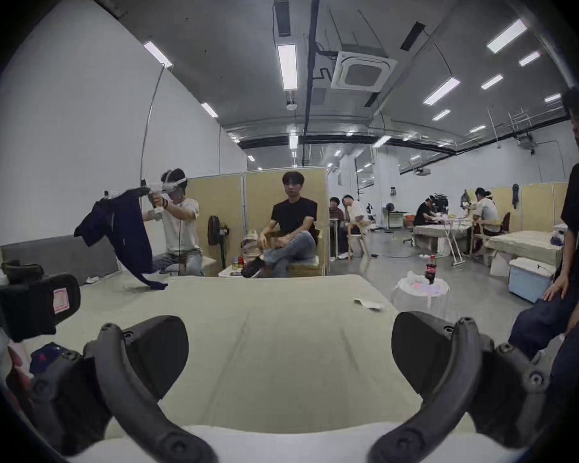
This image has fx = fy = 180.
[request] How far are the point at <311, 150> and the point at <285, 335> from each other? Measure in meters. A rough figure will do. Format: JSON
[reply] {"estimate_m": 7.7}
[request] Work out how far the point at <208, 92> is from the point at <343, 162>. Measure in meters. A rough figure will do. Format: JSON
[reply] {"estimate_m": 6.0}
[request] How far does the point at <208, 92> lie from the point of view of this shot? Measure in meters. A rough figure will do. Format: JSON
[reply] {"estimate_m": 4.6}
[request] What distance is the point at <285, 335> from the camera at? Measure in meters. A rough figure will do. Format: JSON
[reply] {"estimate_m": 0.5}
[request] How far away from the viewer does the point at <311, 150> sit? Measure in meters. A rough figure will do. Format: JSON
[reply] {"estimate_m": 7.2}
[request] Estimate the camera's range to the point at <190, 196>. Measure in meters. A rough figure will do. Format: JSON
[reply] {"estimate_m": 2.1}
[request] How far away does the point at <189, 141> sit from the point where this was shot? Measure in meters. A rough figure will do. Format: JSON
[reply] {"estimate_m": 2.5}
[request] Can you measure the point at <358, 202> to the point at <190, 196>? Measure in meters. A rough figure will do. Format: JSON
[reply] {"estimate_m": 2.8}
